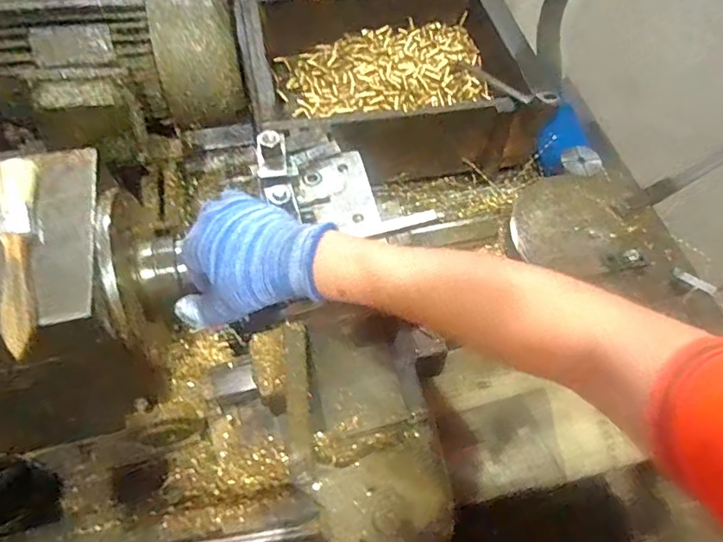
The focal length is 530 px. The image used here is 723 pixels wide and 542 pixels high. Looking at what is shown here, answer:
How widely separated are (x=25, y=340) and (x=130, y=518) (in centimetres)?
32.5

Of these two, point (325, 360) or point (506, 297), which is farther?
point (325, 360)

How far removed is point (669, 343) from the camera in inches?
11.32

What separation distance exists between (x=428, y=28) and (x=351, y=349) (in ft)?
2.090

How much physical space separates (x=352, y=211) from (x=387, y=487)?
0.260m

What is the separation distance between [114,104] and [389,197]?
382mm

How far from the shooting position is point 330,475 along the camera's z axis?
44.0cm

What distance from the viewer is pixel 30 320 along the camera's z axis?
1.197 feet

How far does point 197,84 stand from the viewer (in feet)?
2.178

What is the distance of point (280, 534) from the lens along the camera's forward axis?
434 millimetres

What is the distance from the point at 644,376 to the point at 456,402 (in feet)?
1.103

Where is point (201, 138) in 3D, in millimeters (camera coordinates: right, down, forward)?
(-250, -211, 884)

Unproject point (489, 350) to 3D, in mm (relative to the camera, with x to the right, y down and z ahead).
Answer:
(85, 53, 344)

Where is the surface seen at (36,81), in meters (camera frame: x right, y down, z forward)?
(-0.338, -0.200, 0.604)

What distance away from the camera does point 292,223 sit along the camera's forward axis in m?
0.416

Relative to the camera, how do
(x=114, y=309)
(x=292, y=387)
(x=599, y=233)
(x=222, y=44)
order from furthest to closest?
(x=222, y=44)
(x=599, y=233)
(x=292, y=387)
(x=114, y=309)

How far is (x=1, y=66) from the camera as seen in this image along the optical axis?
2.090 ft

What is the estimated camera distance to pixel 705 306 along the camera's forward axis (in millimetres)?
673

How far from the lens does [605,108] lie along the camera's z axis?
7.480 ft

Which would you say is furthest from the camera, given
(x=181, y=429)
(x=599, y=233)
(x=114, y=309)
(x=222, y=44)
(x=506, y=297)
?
(x=222, y=44)

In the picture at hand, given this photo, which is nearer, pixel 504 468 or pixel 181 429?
pixel 181 429

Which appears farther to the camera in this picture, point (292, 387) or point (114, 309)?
point (292, 387)

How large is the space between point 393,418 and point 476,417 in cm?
17.3
